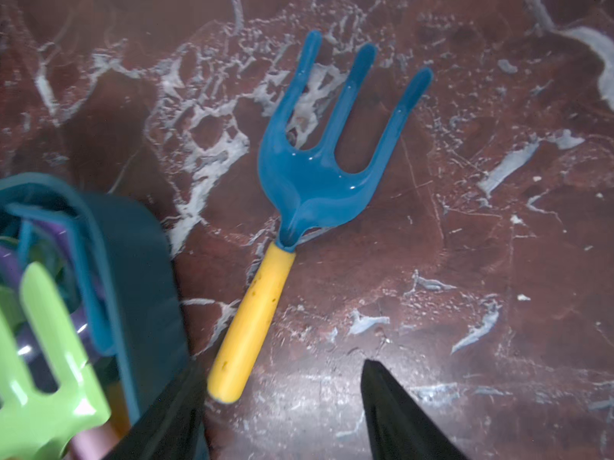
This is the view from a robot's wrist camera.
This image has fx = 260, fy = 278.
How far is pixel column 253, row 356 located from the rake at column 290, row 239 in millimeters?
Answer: ~73 millimeters
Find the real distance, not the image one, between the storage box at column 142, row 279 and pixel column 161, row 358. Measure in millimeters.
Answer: ~46 millimeters
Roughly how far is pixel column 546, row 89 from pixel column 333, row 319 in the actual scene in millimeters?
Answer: ~164 millimeters
